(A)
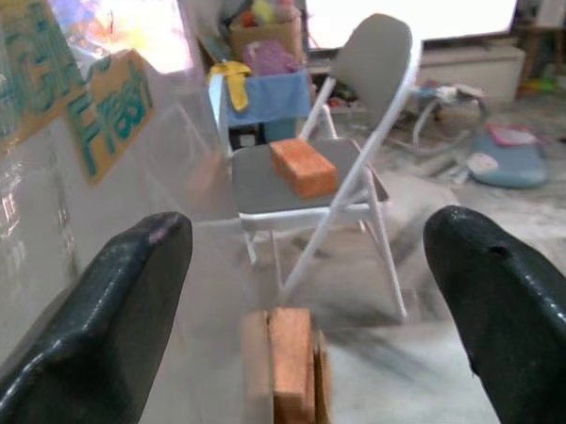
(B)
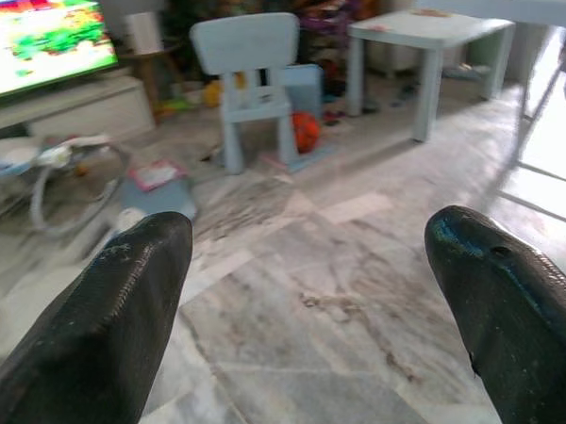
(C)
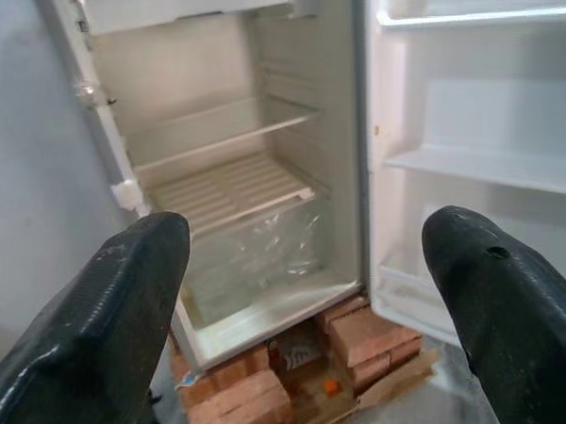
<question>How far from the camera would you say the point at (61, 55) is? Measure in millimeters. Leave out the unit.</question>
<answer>456</answer>
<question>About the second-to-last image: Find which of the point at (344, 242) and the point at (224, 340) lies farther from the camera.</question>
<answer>point at (344, 242)</answer>
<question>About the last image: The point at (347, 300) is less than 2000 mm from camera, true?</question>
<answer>Yes</answer>
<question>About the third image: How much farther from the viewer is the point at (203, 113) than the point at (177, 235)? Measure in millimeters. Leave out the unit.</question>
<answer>804</answer>
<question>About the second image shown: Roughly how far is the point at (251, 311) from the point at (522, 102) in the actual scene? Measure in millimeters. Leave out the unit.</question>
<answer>995</answer>
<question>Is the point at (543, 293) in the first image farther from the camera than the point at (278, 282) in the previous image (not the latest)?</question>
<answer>No</answer>
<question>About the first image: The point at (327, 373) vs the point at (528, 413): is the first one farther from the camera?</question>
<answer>Yes</answer>
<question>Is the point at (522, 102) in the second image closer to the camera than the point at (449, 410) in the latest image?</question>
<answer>No</answer>
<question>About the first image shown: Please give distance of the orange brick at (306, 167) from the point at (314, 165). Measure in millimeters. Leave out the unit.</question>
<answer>20</answer>
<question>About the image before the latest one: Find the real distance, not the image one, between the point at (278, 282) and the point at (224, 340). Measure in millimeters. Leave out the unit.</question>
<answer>244</answer>
